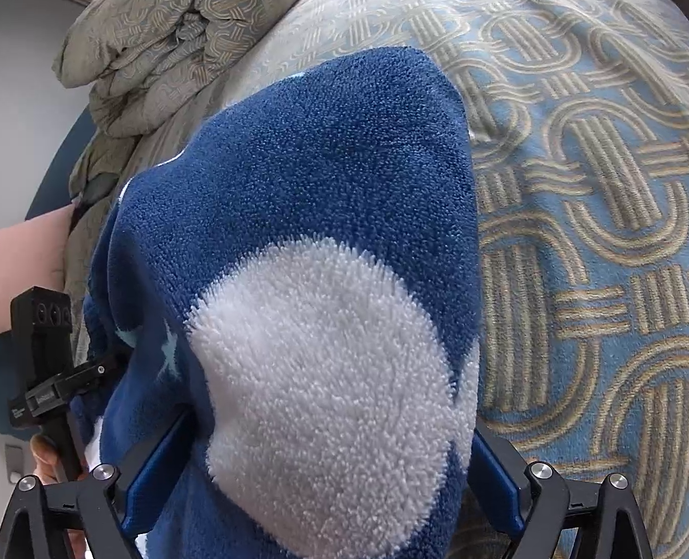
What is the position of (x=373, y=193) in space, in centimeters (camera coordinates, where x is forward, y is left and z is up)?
(6.8, -0.7, 1.9)

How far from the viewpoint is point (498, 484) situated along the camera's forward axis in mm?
64

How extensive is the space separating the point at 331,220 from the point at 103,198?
3.170 ft

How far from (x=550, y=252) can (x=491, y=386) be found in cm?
5.7

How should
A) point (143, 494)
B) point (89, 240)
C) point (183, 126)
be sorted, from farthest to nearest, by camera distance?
1. point (89, 240)
2. point (183, 126)
3. point (143, 494)

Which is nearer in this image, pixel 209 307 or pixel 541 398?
pixel 209 307

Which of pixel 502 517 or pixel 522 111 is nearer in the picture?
pixel 502 517

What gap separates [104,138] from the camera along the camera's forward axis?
0.70 meters

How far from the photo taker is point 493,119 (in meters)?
0.14

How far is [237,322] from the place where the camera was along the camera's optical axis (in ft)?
0.21

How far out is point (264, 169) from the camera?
74 mm

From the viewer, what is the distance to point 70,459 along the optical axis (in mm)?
101

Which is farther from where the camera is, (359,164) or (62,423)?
(62,423)

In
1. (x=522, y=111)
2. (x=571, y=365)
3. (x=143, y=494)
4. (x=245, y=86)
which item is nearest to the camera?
(x=143, y=494)

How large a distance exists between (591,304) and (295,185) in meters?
0.11

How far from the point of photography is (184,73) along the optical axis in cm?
50.5

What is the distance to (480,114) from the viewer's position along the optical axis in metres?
0.14

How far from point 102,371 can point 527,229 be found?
0.709 ft

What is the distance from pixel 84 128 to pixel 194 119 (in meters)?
0.82

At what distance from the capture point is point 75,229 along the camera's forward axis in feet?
2.20

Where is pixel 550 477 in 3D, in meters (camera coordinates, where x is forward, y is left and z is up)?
(0.059, -0.057, -0.050)

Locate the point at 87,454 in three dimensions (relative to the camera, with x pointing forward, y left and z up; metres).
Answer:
(0.108, 0.140, -0.091)

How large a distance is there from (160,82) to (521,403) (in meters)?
0.83
